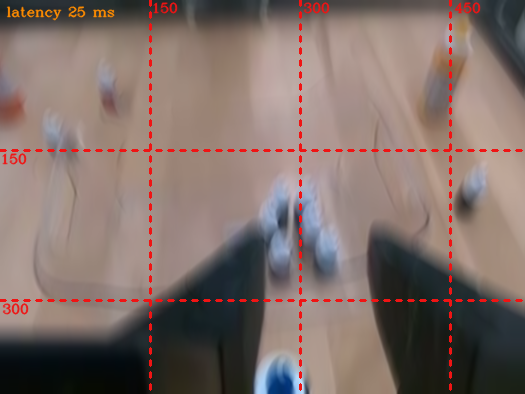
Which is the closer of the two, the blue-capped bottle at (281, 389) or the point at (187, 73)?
That's the blue-capped bottle at (281, 389).
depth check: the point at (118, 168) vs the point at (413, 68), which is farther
The point at (413, 68), by depth.
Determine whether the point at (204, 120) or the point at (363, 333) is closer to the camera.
The point at (363, 333) is closer to the camera.
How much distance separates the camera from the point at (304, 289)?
14.4 inches.
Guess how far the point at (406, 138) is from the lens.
Depth: 18.8 inches.
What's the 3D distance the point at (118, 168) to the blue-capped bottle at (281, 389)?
It's about 12.1 inches.
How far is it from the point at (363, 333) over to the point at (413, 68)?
About 14.6 inches.
